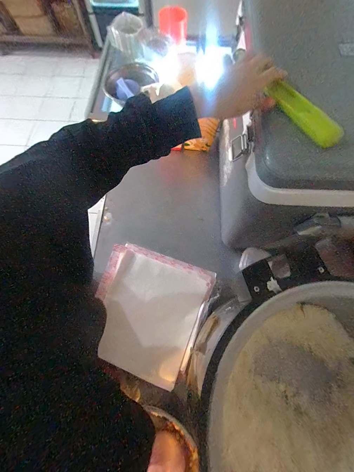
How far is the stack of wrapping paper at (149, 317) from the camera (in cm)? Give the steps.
Edges: (166, 256), (127, 371)
Actual size ~ 33.5 cm
Size in the image = sqrt((166 - 127)**2 + (371 - 256)**2) = 121 px
Focal length ~ 200 px
Depth = focal length * actual size / size in the image = 200 * 33.5 / 121 = 55.4 cm
